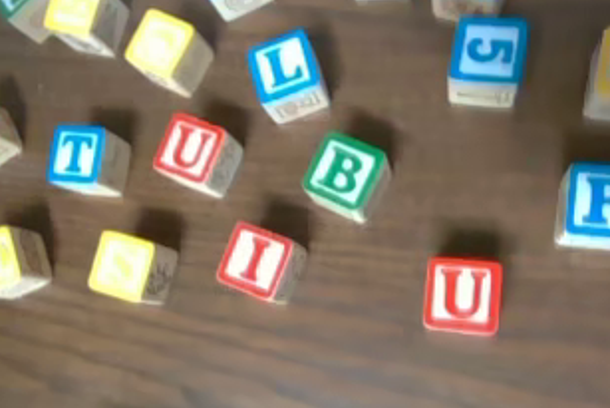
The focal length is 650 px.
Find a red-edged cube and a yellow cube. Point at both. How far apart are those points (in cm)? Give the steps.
Red-edged cube: pixel (463, 279), depth ≈ 27.4 cm
Yellow cube: pixel (134, 269), depth ≈ 31.7 cm
Gap across the image ≈ 14.9 cm
Depth gap = 31.7 - 27.4 = 4.3 cm
Total distance = sqrt(gap across the image^2 + depth gap^2) = sqrt(14.9^2 + 4.3^2) = 15.5 cm
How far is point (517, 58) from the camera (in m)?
0.28
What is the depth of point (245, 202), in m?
0.34
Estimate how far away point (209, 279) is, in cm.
33.8
